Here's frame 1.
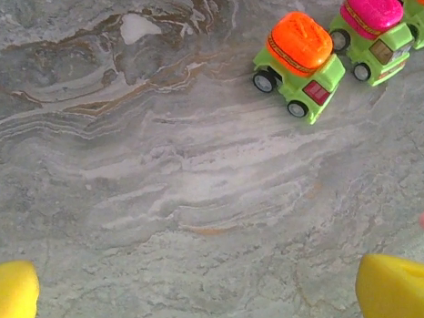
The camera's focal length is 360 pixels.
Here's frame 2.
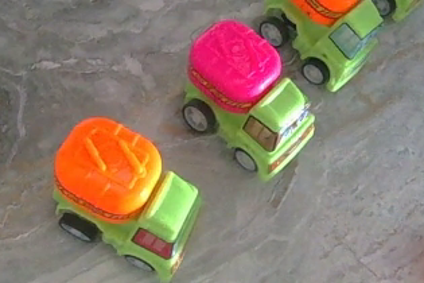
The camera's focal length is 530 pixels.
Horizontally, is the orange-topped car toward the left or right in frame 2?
Left.

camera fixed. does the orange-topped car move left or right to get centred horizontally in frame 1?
Left.

